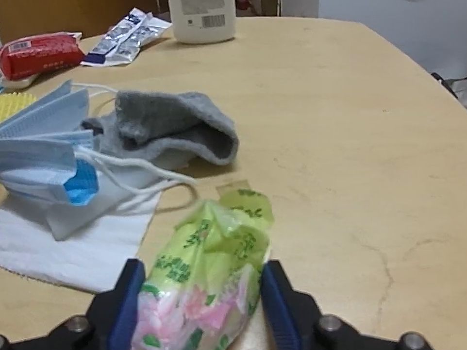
> Scanning sideways across the image, starting from which edge, left or right, would the white cloth seen at <75, 247> turn up sooner?
left
> Turn this picture through a half turn: is the white cloth seen at <75, 247> then on the left or right of it?
right
